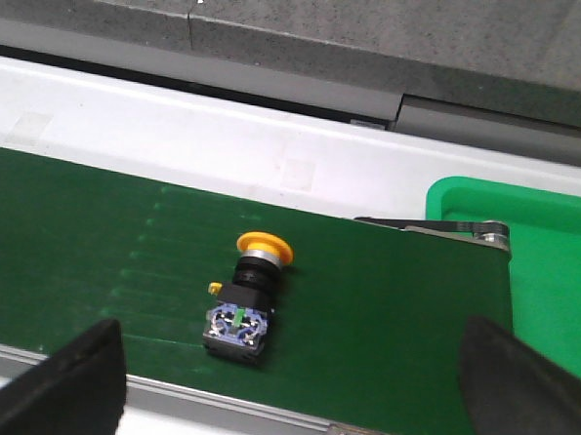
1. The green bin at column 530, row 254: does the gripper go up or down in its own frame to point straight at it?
In the end effector's frame, the vertical direction toward the green bin at column 530, row 254 is down.
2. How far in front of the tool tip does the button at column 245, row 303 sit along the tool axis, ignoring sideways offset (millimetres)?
In the gripper's forward direction, the gap from the tips to the button at column 245, row 303 measures 151 millimetres.
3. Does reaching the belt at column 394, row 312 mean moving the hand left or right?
Aligning the TCP with the belt at column 394, row 312 requires a shift to the right.
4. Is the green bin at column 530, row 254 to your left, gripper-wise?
No.
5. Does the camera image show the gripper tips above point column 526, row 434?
Yes.
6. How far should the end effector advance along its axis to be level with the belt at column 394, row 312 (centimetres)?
The along-axis distance from the fingertips to the belt at column 394, row 312 works out to 18.1 centimetres.
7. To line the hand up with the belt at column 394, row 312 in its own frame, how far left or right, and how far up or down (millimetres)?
To center the belt at column 394, row 312 on the tool axis, the gripper moves 63 millimetres right and 97 millimetres down.
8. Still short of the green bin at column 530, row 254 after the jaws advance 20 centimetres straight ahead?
Yes.
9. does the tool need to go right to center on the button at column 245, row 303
No.
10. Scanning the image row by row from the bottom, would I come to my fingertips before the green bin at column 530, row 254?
Yes.
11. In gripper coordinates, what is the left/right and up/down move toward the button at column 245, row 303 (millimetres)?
The in-plane displacement from the gripper axis to the button at column 245, row 303 amounts to 32 millimetres left and 74 millimetres down.
